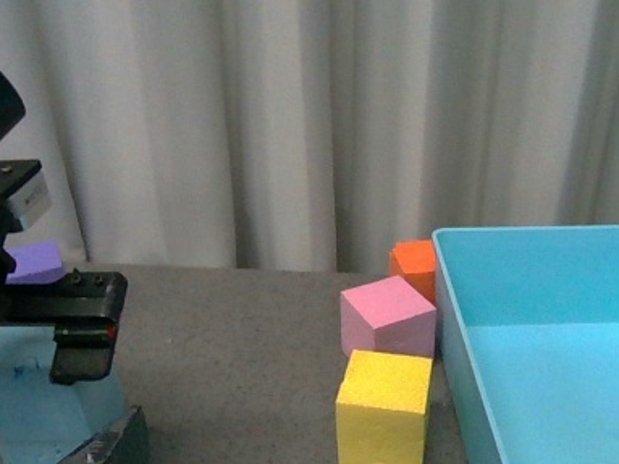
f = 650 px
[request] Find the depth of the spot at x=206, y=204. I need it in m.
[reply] 0.677 m.
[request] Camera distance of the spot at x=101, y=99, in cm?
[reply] 65.7 cm.
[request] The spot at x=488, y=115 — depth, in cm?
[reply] 66.6 cm.
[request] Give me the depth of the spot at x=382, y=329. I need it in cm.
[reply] 49.2 cm.
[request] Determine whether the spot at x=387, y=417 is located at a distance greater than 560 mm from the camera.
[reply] No.
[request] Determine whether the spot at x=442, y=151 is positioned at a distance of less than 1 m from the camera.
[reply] Yes.
